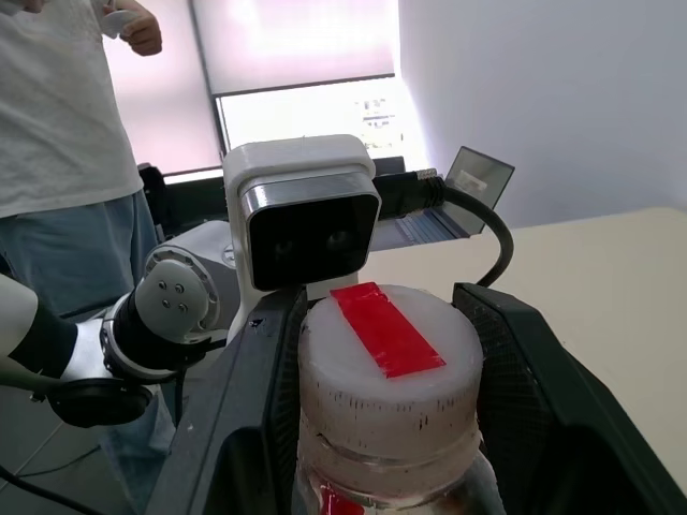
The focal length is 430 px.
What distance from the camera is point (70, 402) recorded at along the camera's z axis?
28.5 centimetres

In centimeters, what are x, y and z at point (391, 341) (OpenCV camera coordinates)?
(1.1, 1.6, 8.1)

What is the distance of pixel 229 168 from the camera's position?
12.4 cm

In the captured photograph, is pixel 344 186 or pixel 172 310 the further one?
pixel 172 310

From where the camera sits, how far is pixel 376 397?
72 millimetres

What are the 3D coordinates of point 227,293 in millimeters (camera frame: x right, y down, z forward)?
(-64, 22, 248)

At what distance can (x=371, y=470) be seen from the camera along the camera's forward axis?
0.078m

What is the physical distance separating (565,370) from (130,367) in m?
0.287

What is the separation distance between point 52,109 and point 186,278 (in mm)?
846

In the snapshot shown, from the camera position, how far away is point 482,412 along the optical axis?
0.081m

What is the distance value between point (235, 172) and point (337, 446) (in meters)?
0.079

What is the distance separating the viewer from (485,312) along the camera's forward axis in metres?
0.082

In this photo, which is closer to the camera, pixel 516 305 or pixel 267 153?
pixel 516 305

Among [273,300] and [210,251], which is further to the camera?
[210,251]

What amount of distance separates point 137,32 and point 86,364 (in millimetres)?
896

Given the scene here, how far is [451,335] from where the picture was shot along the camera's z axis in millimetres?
83

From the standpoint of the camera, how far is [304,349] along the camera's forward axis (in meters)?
0.082
